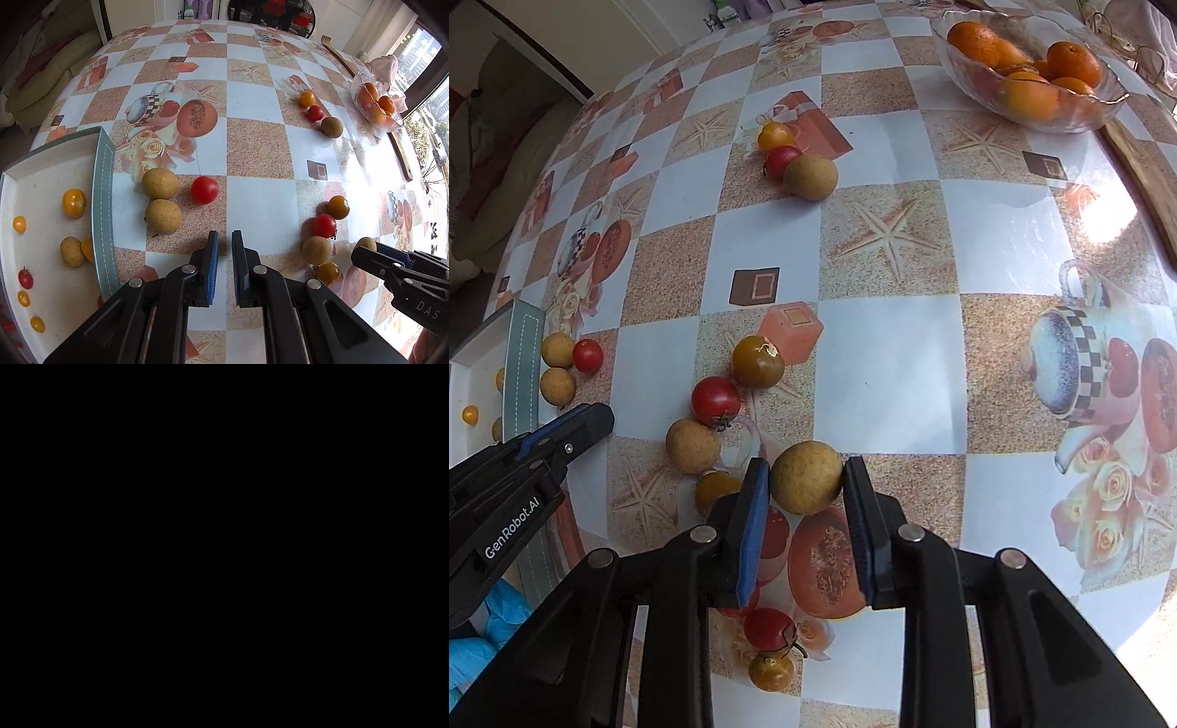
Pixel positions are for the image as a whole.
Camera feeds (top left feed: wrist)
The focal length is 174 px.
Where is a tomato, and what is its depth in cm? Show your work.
Pixel: (204, 190)
Endpoints: (204, 175), (204, 205)
Size in the image = 205 - 175 = 30 px
Physical size ≈ 2.1 cm
Distance = focal length × physical size / size in the image = 174 × 2.1 / 30 = 12.2 cm
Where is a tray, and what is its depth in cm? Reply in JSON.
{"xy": [104, 196], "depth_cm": 11.2}
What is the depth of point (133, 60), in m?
0.195
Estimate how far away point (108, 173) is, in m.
0.124
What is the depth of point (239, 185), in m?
0.145
